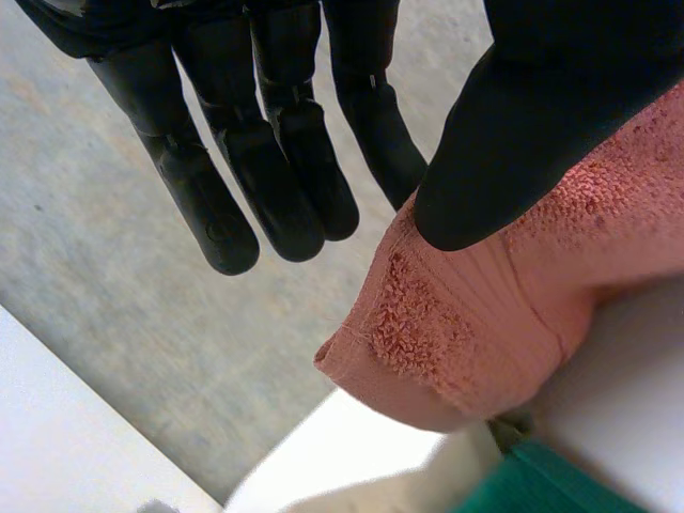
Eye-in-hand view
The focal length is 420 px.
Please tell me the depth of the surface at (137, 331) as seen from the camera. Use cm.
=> Roughly 58.4 centimetres.
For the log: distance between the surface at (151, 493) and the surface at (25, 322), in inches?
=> They're about 11.4 inches apart.
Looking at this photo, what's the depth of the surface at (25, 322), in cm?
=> Roughly 56.5 centimetres.
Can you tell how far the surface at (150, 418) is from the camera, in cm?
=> Approximately 59.3 centimetres.
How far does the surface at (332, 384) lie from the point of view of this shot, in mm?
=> I'd estimate 620 millimetres.
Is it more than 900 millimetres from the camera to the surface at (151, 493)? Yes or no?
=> No
